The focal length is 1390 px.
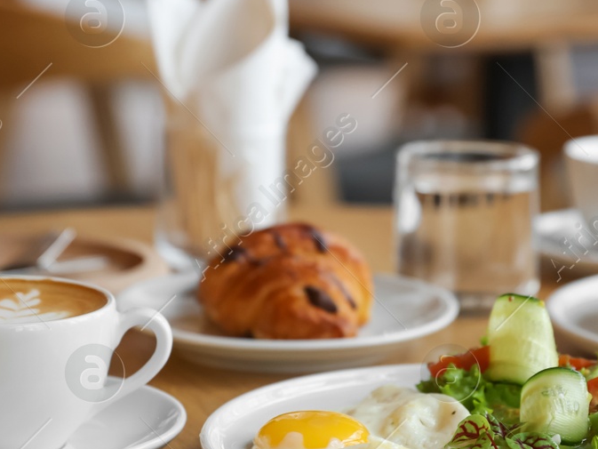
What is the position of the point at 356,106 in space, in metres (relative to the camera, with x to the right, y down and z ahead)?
(0.28, -0.57, 6.68)

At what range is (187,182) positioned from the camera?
50.9 inches

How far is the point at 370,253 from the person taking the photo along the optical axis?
4.50 feet

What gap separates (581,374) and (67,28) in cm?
225

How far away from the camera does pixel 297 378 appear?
3.04 feet

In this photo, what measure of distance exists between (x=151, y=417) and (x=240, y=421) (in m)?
0.06

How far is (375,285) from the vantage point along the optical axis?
1.17m

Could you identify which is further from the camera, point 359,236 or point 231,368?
point 359,236

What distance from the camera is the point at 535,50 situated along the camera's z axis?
11.8ft

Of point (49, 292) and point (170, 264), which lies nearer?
point (49, 292)

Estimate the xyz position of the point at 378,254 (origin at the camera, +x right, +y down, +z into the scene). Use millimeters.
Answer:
(78, 30, 1369)

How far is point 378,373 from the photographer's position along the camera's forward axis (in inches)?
36.2

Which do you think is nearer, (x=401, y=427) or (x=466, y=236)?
(x=401, y=427)

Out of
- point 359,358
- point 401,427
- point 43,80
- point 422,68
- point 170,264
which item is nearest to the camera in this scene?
point 401,427

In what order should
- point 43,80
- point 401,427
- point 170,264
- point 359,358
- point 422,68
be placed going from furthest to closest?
point 422,68, point 43,80, point 170,264, point 359,358, point 401,427

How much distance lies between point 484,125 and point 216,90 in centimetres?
246

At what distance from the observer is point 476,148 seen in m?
1.18

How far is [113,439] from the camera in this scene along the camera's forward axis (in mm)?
837

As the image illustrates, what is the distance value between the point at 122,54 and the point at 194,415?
2155mm

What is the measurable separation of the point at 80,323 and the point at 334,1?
2.29 m

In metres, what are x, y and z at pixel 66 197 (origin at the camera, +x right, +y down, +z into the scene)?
(-0.52, -0.06, 3.12)

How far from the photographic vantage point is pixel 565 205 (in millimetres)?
2558

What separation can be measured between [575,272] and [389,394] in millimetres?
483
